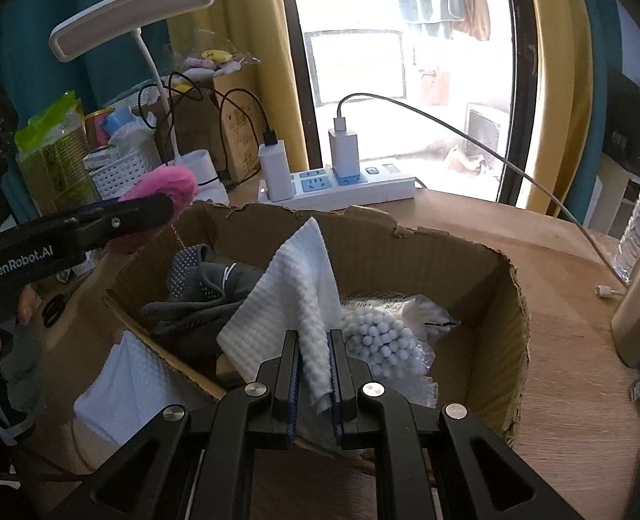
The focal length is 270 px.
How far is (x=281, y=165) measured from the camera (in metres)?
0.265

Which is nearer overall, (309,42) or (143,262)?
(143,262)

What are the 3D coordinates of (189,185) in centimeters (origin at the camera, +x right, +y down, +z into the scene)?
(-7.8, -4.5, 14.3)

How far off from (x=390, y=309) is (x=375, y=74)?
6.055 feet

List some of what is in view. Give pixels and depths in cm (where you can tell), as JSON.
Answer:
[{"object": "cardboard box", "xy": [509, 312], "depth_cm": 11.6}, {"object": "window", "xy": [360, 68]}]

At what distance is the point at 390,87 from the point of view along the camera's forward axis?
1.461 metres

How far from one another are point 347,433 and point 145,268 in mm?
206

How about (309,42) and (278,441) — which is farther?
(309,42)

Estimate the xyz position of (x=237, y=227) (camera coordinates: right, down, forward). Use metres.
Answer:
(-0.071, -0.028, 0.224)

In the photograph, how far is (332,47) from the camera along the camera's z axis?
144.5 centimetres

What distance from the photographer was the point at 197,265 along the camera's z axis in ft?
0.570

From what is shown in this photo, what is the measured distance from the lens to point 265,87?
39.0cm

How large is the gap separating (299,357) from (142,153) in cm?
37.5

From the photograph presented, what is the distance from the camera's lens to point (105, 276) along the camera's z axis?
27.9 centimetres

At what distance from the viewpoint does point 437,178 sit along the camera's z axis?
5.680 ft

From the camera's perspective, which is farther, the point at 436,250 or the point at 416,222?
the point at 416,222

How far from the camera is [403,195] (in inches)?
12.16

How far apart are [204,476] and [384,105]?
203.3 cm
